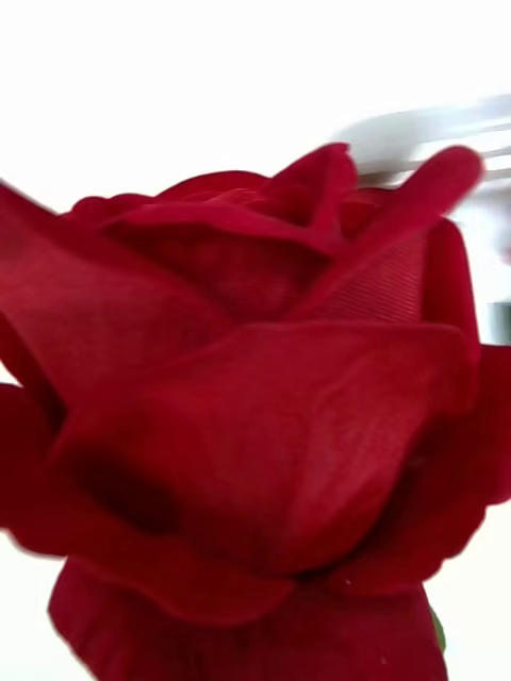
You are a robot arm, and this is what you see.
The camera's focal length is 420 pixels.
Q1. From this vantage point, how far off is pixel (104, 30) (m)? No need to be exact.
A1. approximately 0.28m

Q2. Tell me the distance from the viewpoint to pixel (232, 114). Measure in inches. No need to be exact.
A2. approximately 11in

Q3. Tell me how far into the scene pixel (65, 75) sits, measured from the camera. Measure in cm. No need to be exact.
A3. approximately 29cm

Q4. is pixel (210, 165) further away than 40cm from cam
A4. no

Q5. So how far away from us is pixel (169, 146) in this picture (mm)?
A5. approximately 292mm

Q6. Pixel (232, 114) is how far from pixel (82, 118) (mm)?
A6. approximately 108mm

